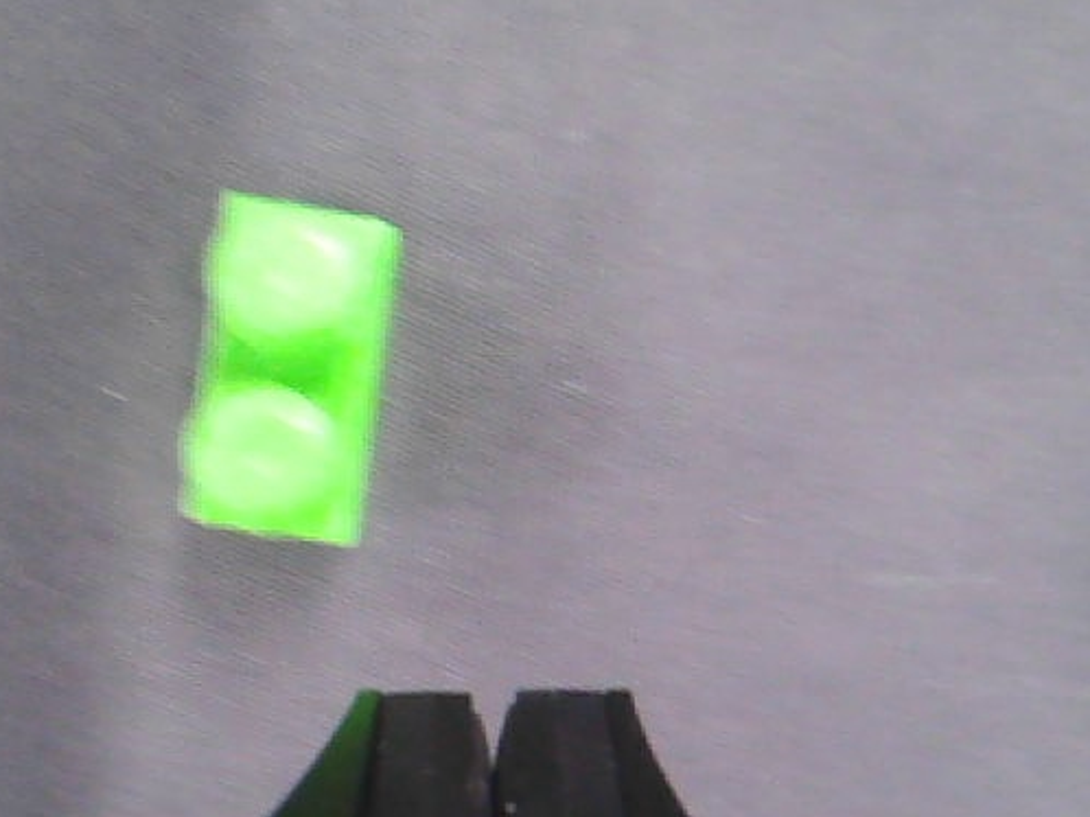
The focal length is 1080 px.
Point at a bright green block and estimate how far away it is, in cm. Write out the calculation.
Pixel: (292, 369)
Edge pixels: (264, 535), (311, 205)
Span in pixels = √((311 − 264)² + (535 − 205)²) = 333 px
True span ≈ 6.4 cm
Distance from the camera = focal length × true span ÷ span in pixels = 1080 × 6.4 ÷ 333 = 20.8 cm
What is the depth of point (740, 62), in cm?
24.0
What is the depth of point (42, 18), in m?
0.23
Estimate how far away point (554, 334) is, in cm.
24.7
